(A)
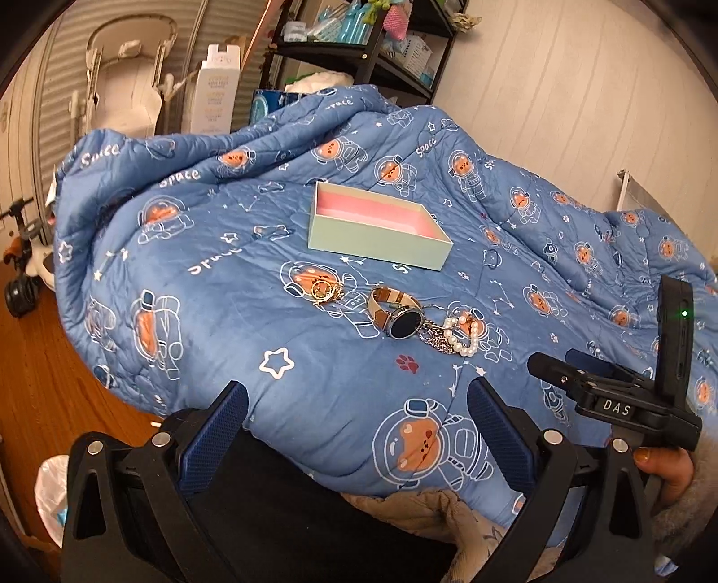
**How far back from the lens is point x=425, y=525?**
The camera is 13.7 cm from point x=425, y=525.

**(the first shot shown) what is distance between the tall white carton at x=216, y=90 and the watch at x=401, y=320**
Looks like 72.8 cm.

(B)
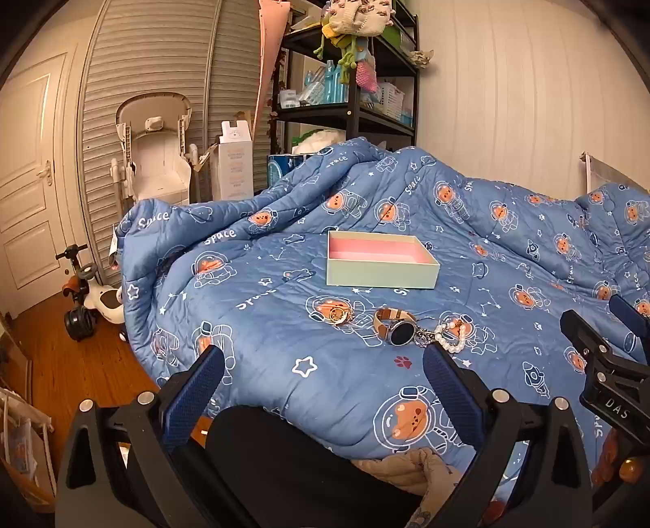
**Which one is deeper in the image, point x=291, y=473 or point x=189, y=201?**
Point x=189, y=201, it's more distant.

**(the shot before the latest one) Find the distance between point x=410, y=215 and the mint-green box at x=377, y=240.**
That's roughly 17.5 cm.

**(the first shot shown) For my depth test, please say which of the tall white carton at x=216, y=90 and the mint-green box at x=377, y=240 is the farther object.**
The tall white carton is further.

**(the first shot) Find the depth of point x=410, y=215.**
It's 49.2 cm away.

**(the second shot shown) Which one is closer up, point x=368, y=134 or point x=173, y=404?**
Point x=173, y=404, it seems.

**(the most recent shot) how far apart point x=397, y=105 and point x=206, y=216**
About 127.7 cm, straight-line.

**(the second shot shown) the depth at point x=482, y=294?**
Roughly 42.4 cm from the viewpoint.

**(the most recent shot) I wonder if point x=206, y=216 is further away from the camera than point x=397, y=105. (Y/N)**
N

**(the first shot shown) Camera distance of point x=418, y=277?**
Its depth is about 37.3 cm.

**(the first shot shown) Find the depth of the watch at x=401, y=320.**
Roughly 26.1 cm from the viewpoint.

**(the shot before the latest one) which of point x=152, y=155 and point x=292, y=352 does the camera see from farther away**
point x=152, y=155

